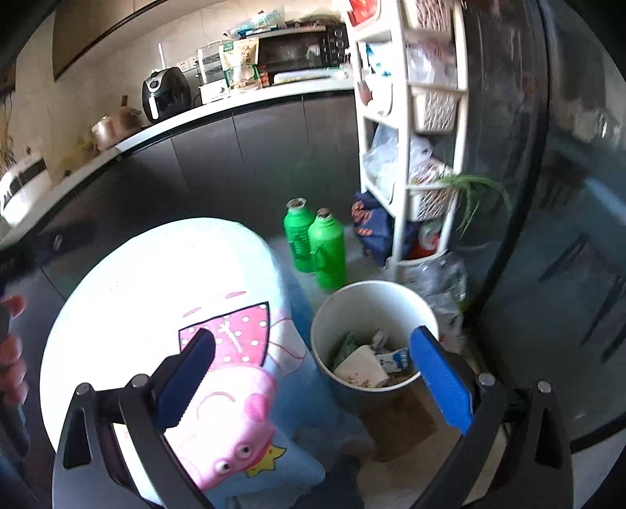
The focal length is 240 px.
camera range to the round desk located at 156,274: 0.355m.
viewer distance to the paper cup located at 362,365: 0.401m.
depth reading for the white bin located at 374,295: 0.418m.
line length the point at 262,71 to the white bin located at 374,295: 1.074m.
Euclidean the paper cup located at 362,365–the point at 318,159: 0.904m.
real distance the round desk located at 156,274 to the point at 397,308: 0.435m.
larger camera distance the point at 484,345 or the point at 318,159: The point at 318,159.
